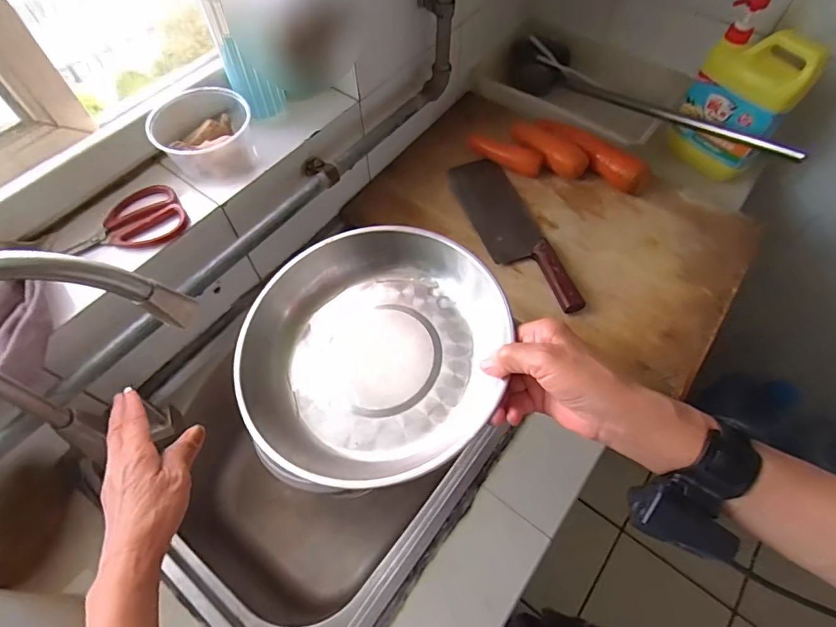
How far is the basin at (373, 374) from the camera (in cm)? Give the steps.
Endpoints: (236, 342), (515, 340)
Real size ≈ 26.1 cm
Size in the image = √((515 - 236)² + (342 - 340)²) = 279 px
Focal length ≈ 460 px
Depth = focal length × real size / size in the image = 460 × 26.1 / 279 = 43.0 cm
